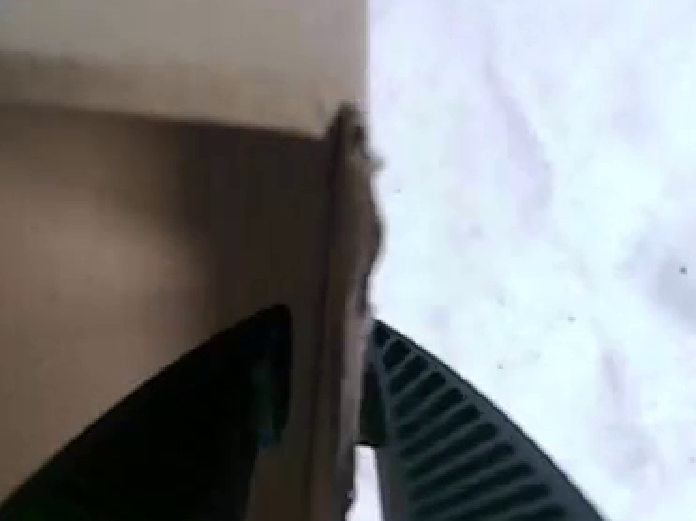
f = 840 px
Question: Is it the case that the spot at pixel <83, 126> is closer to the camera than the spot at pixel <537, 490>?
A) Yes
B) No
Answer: B) No

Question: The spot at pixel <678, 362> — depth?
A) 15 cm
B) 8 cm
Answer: A) 15 cm

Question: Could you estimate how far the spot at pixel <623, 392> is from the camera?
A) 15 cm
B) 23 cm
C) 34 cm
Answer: A) 15 cm

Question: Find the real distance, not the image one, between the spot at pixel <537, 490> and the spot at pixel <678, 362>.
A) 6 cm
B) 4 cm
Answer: A) 6 cm

